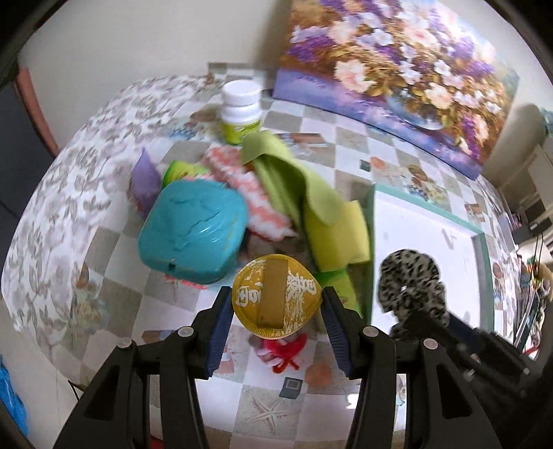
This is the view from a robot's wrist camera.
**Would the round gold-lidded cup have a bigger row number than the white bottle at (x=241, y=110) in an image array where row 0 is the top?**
yes

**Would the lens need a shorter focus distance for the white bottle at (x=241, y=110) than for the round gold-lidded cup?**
no

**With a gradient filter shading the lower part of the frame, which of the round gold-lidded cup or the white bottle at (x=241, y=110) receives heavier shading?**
the round gold-lidded cup

